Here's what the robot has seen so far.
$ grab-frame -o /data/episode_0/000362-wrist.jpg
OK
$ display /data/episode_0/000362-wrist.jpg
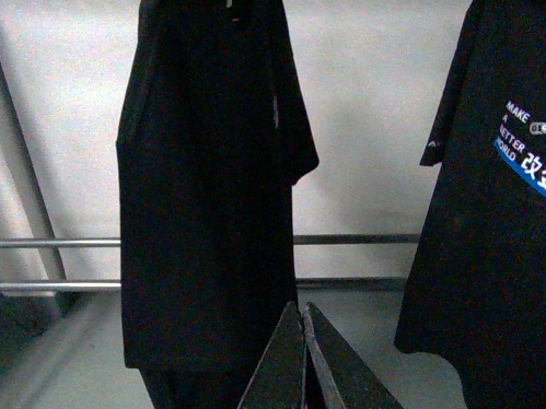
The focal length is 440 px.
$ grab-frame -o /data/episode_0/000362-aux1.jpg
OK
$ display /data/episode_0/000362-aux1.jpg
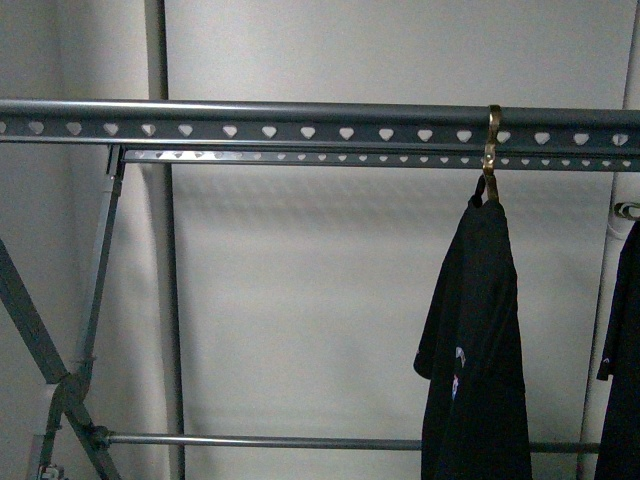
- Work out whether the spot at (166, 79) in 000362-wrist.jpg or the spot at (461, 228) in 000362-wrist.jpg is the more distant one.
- the spot at (461, 228) in 000362-wrist.jpg
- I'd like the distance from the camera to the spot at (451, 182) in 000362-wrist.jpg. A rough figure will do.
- 0.73 metres
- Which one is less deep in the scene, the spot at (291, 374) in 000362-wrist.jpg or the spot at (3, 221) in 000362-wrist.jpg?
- the spot at (291, 374) in 000362-wrist.jpg
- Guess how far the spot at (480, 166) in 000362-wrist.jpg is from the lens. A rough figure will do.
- 0.70 metres
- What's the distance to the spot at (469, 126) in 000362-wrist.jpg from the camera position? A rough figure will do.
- 0.69 metres
